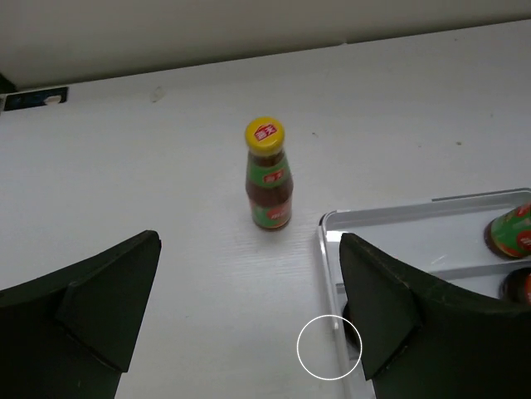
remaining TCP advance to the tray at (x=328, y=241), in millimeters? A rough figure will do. 141
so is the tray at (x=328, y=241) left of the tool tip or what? No
